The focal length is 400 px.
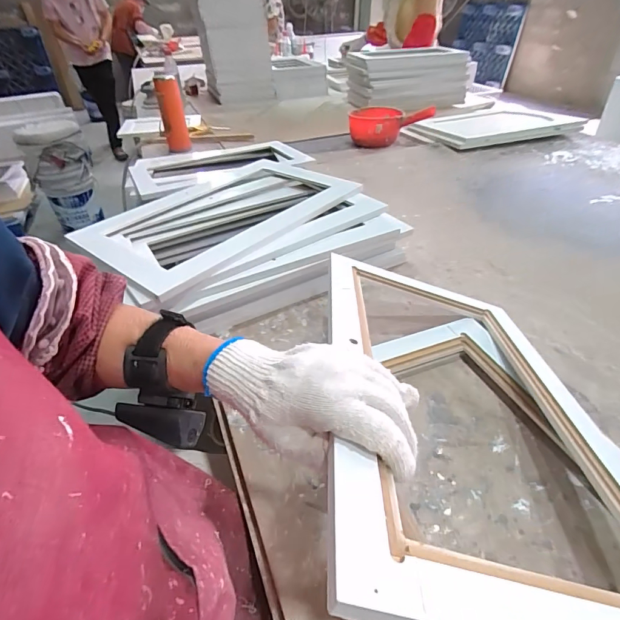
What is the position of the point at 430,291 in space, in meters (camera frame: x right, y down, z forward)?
(0.162, -0.025, 0.542)

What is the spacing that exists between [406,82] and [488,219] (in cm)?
98.2

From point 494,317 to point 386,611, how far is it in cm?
43.7

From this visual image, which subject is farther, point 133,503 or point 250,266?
point 250,266

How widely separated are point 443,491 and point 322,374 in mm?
213

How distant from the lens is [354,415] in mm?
245

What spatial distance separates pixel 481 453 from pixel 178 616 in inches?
12.05

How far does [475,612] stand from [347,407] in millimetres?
114

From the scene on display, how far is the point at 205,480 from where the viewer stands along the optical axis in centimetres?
41.1

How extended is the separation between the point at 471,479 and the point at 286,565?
18.9cm

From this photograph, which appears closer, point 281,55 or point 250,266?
point 250,266

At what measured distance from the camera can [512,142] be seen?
3.661 feet

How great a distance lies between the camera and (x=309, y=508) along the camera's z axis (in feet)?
1.22

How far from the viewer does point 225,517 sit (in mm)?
401

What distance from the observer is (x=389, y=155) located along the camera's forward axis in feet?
3.71

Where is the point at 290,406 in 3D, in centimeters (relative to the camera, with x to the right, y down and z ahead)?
(-1.2, 6.0, 25.3)

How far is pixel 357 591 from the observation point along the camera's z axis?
0.578ft

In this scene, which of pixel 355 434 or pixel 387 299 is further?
pixel 387 299

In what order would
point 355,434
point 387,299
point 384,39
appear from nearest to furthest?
point 355,434 → point 387,299 → point 384,39

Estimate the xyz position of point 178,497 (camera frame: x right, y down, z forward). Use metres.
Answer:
(-0.114, 0.163, 0.350)

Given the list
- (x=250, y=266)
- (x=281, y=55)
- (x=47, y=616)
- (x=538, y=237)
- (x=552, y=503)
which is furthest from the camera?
(x=281, y=55)

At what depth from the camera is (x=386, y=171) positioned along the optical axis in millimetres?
1065

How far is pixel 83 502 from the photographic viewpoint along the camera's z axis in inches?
6.44
